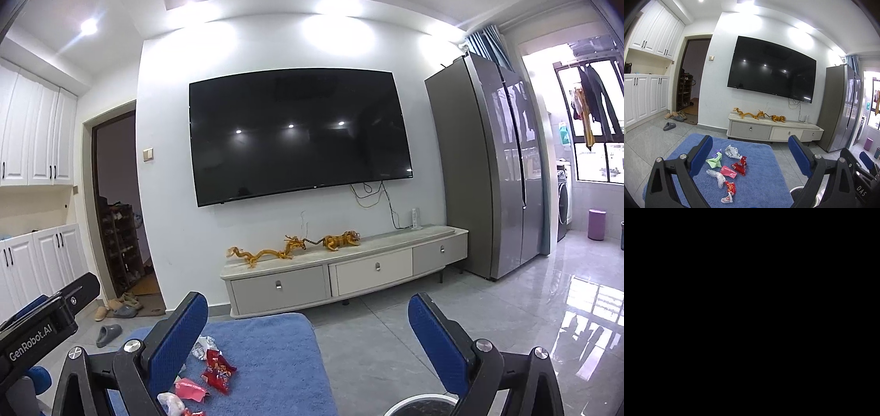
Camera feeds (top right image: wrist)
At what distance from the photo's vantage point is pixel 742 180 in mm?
343

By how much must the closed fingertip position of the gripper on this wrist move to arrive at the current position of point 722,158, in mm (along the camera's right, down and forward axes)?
(-154, 236, 331)

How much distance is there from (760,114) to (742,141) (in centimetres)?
53.5

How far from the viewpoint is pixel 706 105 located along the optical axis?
5.162ft

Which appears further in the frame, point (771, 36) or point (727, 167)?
point (771, 36)

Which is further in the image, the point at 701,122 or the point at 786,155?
the point at 701,122

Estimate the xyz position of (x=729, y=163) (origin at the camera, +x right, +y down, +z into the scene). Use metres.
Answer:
(-0.109, 0.286, 0.437)

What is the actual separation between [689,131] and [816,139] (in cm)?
242.1

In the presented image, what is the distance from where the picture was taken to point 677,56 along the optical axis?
1649mm

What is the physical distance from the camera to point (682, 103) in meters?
2.595

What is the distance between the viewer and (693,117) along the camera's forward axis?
201.8 cm

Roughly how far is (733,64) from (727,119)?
3.000 ft

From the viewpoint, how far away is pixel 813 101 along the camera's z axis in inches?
68.47

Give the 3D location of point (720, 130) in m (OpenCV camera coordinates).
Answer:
(-0.531, 0.400, 1.656)

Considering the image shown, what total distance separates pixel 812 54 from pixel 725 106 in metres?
2.065

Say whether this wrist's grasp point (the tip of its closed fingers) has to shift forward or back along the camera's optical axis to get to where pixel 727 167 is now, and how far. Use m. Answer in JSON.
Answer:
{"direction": "forward", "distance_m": 0.249}

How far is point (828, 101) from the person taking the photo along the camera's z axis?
5.196 feet

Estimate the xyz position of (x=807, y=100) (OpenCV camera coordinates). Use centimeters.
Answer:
(108.2, -13.7, 164.1)

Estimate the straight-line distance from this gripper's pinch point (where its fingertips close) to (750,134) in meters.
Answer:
1.324

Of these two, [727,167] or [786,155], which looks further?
[786,155]

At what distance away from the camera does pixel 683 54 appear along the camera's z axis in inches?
72.05

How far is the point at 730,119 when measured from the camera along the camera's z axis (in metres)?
1.326

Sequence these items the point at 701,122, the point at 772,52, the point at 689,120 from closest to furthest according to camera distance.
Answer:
the point at 772,52, the point at 701,122, the point at 689,120

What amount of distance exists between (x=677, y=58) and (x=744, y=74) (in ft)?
6.047

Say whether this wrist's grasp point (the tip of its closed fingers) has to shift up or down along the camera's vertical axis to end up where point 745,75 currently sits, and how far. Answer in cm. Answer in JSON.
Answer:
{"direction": "up", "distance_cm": 53.4}

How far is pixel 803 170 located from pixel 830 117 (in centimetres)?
207.9

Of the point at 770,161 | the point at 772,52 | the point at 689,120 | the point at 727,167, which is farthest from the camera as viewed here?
the point at 689,120
